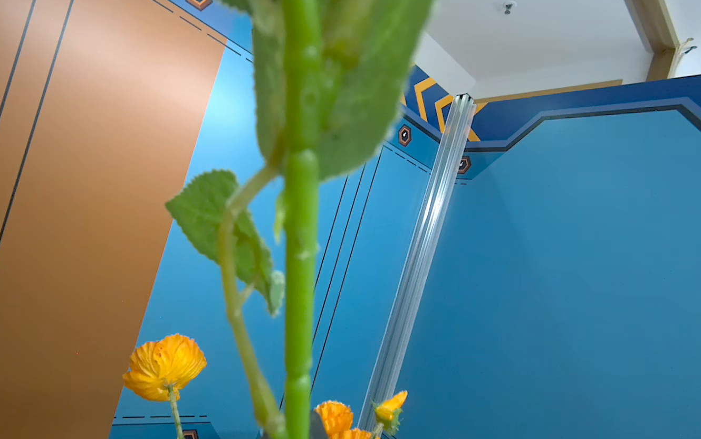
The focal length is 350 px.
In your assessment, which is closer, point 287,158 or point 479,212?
point 287,158

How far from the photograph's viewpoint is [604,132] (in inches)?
28.99

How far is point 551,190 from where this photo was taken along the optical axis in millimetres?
770

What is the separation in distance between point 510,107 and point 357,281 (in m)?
0.509

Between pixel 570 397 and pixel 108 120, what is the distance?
839 millimetres

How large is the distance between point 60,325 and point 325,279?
476 mm

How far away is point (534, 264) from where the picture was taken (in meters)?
0.752

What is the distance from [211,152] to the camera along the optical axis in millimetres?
557

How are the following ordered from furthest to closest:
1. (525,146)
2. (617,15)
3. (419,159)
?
(617,15) → (419,159) → (525,146)

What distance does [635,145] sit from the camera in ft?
2.298

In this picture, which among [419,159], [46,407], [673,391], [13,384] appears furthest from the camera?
[419,159]

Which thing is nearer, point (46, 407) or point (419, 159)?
point (46, 407)

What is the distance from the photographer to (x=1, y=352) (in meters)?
0.400

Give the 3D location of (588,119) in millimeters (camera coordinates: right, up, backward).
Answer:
(442, 178, -762)

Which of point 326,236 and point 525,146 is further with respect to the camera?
point 525,146

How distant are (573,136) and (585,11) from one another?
1.773 m

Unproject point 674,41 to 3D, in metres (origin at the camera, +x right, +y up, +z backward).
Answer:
(1.620, 0.841, -2.125)

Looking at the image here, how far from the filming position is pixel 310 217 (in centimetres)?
6.2

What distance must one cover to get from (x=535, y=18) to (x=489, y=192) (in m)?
1.839

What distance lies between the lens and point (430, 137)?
3.016ft

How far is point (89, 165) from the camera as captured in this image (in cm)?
44.5

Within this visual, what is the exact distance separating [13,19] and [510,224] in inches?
34.80

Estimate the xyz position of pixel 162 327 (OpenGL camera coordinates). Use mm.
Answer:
(-314, -167, -540)
